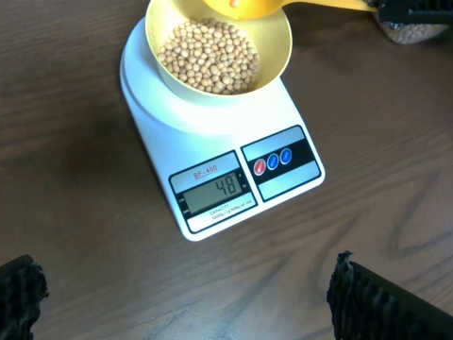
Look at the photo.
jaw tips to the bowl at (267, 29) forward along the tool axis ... 23 centimeters
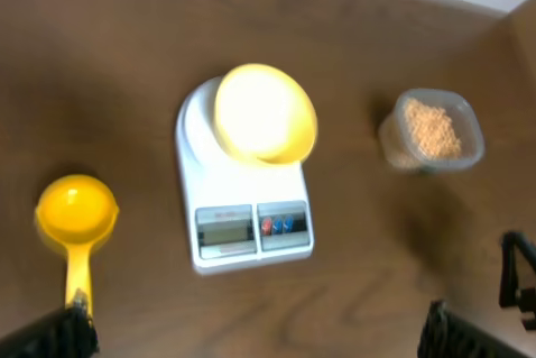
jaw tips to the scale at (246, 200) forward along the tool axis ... 30 centimeters
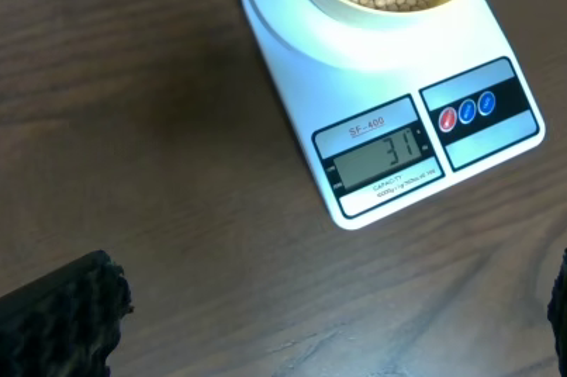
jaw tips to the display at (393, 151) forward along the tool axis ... 17 centimeters
